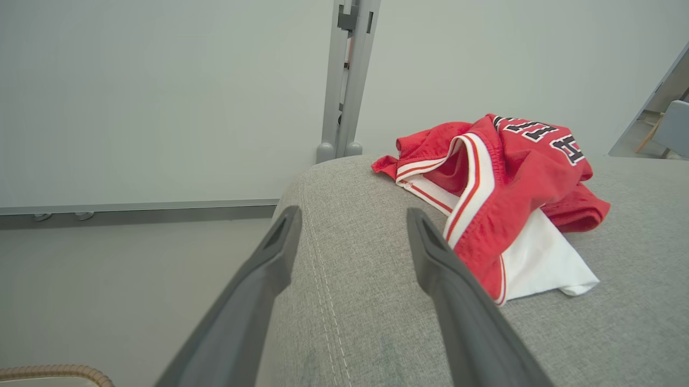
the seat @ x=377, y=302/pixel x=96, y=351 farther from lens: pixel x=96, y=351
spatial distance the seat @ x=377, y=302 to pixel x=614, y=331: 14.9cm
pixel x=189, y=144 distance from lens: 53.4cm
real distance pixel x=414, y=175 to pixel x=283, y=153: 40.6cm
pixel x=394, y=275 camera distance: 18.7cm
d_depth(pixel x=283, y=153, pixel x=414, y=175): 33.2cm
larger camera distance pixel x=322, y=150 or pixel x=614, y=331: pixel x=322, y=150
